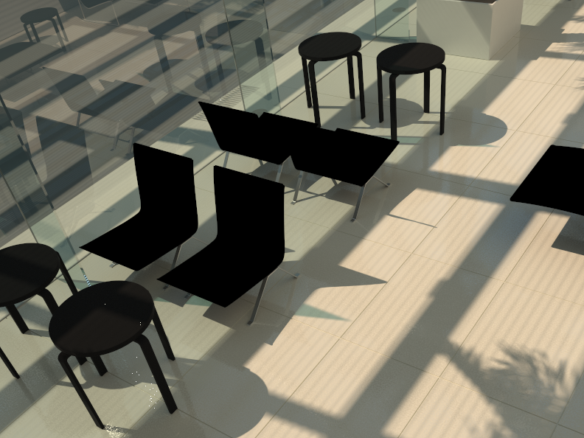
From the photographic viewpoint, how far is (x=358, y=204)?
596cm

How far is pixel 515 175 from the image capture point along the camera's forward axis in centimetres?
622

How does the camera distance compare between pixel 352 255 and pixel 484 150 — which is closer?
pixel 352 255

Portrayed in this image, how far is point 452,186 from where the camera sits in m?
6.21

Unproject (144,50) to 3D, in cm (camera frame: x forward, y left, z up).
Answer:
(615, 131, 147)

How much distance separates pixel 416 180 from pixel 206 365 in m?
2.88

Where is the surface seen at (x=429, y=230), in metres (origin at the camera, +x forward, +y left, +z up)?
(5.70, -1.21, -0.10)

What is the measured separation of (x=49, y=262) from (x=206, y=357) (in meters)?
1.32

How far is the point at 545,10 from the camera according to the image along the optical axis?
30.8 ft

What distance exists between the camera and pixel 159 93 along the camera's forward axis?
6406 mm

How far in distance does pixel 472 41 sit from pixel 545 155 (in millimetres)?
3199

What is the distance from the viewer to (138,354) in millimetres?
4909

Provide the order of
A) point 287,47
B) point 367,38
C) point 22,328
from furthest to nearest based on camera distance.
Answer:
point 367,38 → point 287,47 → point 22,328

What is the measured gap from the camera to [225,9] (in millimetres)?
6876

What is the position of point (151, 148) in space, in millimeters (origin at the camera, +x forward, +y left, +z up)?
(5712, 1191, 578)

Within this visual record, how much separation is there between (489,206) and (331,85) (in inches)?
126

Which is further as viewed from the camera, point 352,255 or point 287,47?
point 287,47

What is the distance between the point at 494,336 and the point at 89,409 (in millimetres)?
2891

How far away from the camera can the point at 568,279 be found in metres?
4.95

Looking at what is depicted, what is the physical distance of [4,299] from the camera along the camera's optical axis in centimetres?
443

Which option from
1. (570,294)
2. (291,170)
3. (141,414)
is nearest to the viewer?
(141,414)

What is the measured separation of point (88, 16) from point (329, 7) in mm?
3537

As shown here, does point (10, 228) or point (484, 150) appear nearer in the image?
point (10, 228)
